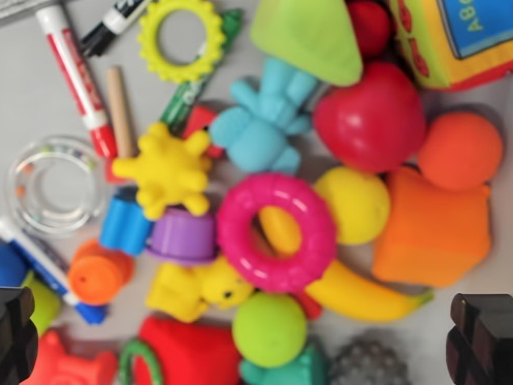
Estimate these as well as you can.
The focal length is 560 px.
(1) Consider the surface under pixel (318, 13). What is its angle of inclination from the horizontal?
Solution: about 5 degrees
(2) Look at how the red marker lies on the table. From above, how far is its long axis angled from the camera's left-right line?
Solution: about 72 degrees
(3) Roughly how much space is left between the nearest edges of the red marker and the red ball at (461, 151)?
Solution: about 8.7 inches
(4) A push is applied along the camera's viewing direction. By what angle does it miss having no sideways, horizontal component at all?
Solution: about 18 degrees
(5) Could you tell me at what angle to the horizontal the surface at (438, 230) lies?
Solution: about 31 degrees
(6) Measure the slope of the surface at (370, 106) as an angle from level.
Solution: about 18 degrees
